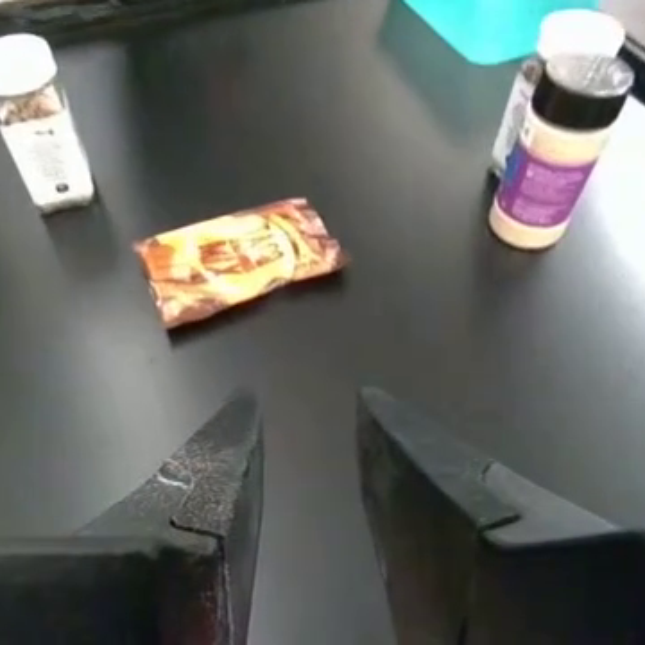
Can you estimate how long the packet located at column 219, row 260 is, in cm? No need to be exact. The estimate for the length of the packet located at column 219, row 260 is 12 cm.
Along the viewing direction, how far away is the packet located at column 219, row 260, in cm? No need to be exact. In this image, the depth of the packet located at column 219, row 260 is roughly 36 cm.
